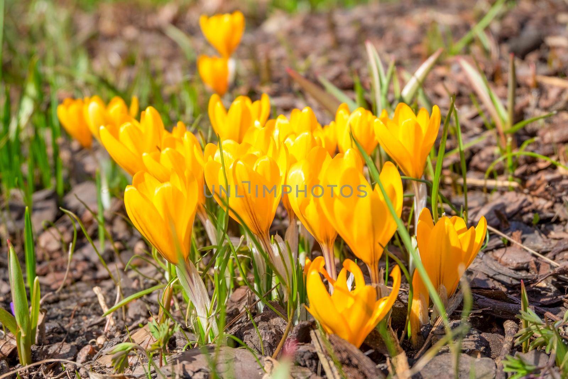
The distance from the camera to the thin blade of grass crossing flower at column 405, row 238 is 358 millimetres.
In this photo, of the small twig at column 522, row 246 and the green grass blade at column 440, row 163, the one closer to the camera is the green grass blade.
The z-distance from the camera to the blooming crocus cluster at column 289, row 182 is 386 millimetres.
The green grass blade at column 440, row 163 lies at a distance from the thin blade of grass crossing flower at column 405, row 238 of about 67 millimetres.
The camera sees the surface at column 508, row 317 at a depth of 419 millimetres.
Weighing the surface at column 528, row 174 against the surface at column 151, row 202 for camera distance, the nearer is the surface at column 151, row 202.
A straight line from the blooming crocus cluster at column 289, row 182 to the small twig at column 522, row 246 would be 193 millimetres long.
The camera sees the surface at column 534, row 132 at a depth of 629 millimetres.
